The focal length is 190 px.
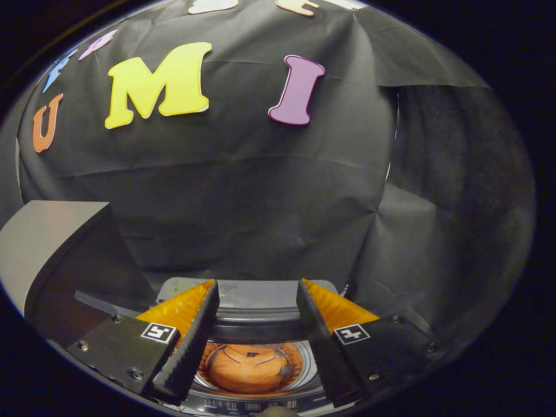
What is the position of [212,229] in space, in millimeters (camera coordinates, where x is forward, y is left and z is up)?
(710, 257, -94)

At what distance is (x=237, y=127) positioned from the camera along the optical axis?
50.6 cm

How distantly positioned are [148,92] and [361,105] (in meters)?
0.66

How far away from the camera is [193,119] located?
0.45 metres

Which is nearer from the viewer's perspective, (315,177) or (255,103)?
(255,103)

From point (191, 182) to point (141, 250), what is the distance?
47.6 cm

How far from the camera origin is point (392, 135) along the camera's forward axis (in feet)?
1.76

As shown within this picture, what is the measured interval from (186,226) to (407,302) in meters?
0.91

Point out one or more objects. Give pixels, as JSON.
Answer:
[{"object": "small washing machine", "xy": [257, 315]}, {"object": "control strip", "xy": [257, 405]}, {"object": "lid", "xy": [46, 248]}, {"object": "orange garment", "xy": [248, 367]}]

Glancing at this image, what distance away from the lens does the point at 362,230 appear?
0.67 metres

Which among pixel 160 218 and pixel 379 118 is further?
pixel 160 218

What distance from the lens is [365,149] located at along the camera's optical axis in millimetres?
570

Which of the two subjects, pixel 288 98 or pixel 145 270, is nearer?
pixel 288 98

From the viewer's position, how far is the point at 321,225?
0.73 meters

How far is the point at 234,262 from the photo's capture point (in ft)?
2.75

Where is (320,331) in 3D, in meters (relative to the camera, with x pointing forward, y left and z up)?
(0.075, -0.023, -0.070)

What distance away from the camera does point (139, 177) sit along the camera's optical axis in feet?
1.65

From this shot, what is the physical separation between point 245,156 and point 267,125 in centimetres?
13.3
